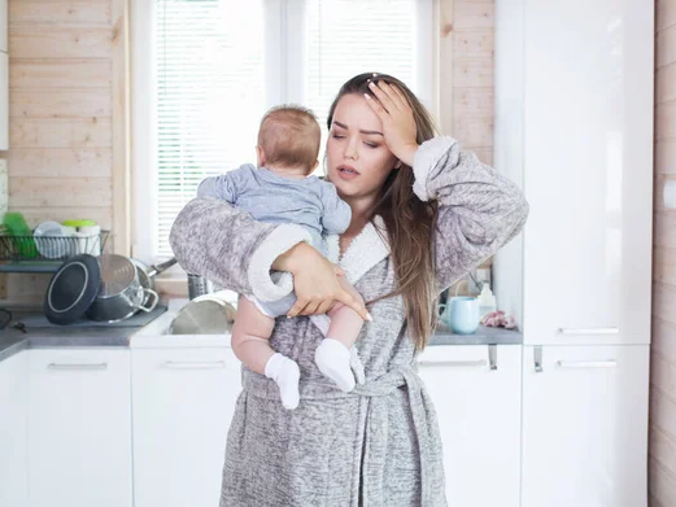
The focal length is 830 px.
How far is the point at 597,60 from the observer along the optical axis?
8.94 feet

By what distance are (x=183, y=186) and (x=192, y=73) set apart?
44 centimetres

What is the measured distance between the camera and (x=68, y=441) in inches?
105

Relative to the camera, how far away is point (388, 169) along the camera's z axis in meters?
1.53

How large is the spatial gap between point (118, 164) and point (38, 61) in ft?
1.63

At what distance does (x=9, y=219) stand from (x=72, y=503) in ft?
3.55

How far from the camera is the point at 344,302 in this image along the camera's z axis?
1.35m

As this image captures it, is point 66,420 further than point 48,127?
No

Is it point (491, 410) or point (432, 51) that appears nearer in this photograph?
point (491, 410)

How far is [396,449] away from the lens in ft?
4.78

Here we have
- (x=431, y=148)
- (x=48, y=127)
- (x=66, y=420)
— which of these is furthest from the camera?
(x=48, y=127)

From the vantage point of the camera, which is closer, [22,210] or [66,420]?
[66,420]

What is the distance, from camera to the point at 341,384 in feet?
4.43

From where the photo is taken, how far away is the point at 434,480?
145 cm

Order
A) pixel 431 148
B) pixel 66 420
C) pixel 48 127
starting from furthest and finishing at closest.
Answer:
1. pixel 48 127
2. pixel 66 420
3. pixel 431 148

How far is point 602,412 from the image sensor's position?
9.07 feet

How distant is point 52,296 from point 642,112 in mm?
2072

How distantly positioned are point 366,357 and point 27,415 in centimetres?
162

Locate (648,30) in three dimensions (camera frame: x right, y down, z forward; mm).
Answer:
(1010, -727, 2718)

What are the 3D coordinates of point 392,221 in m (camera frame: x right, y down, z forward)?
(0.10, -0.06, 1.51)

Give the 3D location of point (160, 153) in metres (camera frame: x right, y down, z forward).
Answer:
(-0.70, -0.39, 3.27)

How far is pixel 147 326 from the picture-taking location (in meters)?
2.84

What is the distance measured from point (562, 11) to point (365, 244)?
1.62m
